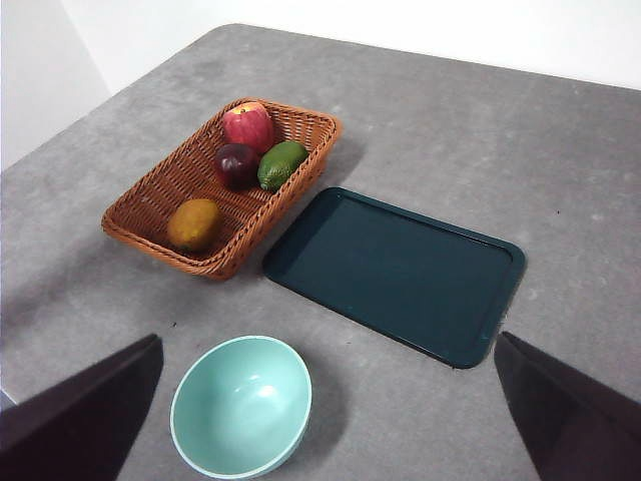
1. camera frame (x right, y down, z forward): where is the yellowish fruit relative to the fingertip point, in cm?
-15.8, -4.6, 40.7
